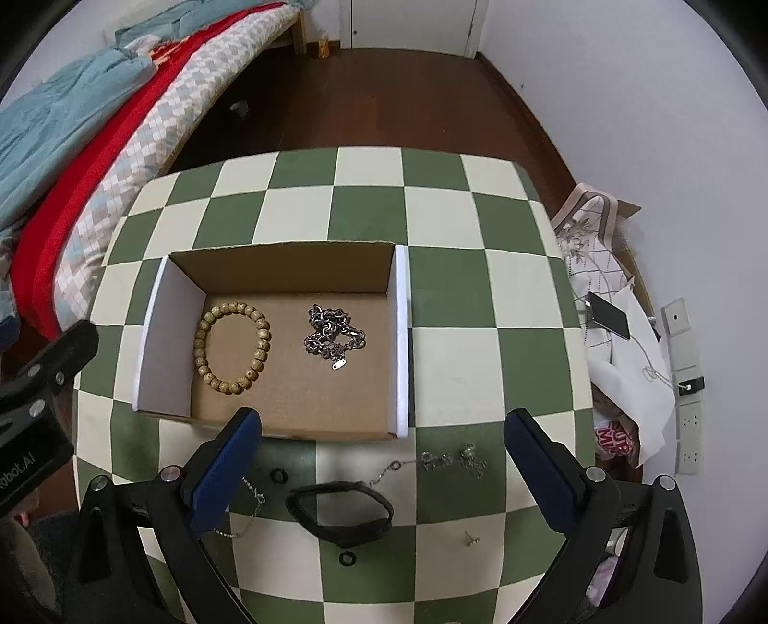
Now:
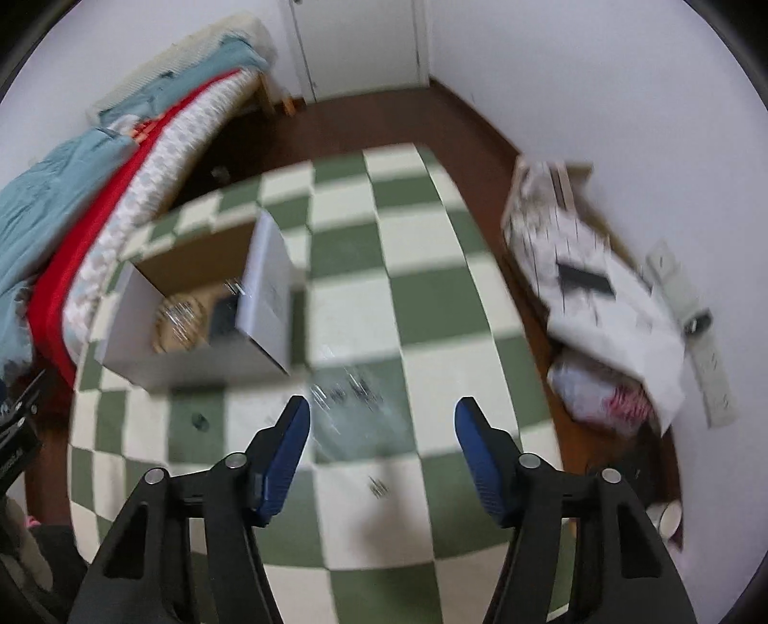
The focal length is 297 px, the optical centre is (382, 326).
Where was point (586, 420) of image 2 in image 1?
hidden
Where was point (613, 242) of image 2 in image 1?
[636, 283]
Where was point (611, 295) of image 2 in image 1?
[626, 337]
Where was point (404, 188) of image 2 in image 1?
[508, 217]
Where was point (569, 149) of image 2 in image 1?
[616, 176]
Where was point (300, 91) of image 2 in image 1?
[338, 35]
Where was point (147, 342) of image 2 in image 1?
[185, 360]
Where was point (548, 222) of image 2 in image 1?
[587, 250]
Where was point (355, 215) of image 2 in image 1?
[458, 234]
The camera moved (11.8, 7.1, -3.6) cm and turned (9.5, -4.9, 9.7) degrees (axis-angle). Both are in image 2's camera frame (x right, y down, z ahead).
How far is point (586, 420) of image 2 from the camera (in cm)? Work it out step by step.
Same point in image 1: hidden, so can't triangulate
Depth by eye: about 51.0 cm
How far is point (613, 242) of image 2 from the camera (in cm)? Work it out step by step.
Same point in image 1: (636, 283)
Lens distortion: too large to triangulate
Depth by eye: about 57.6 cm
